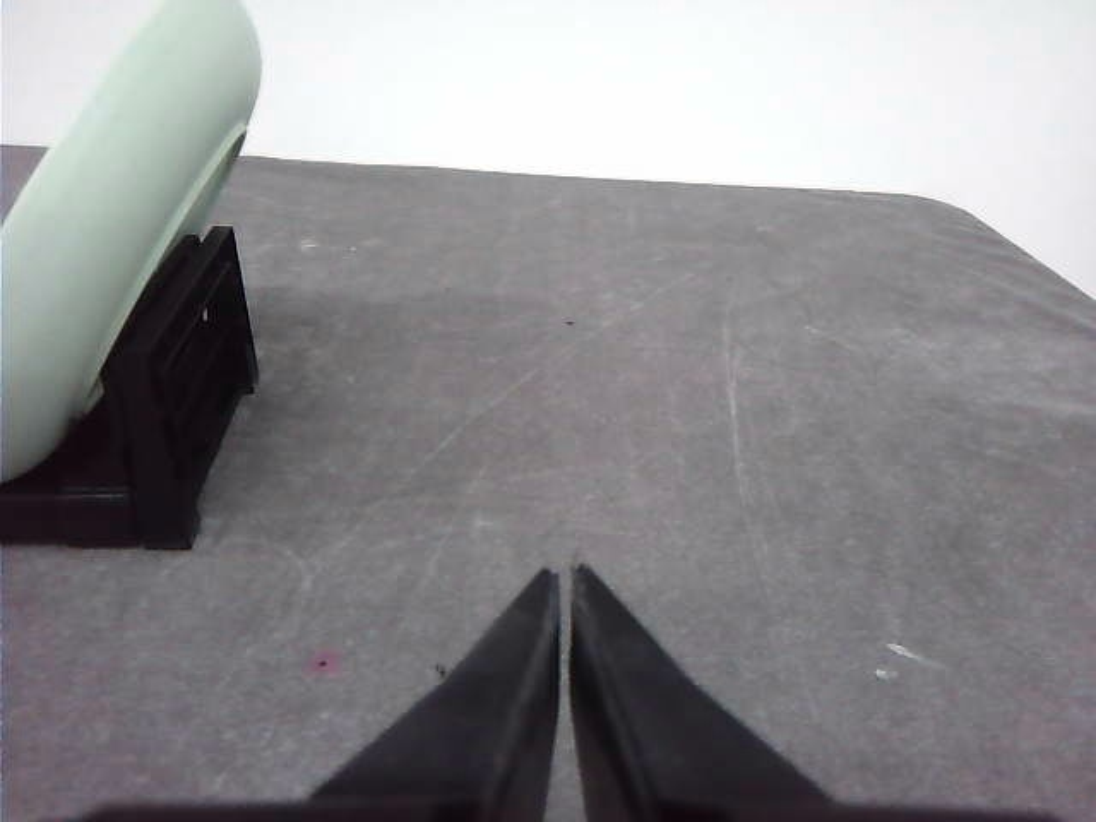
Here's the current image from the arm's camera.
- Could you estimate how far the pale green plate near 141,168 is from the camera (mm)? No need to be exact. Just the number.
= 207
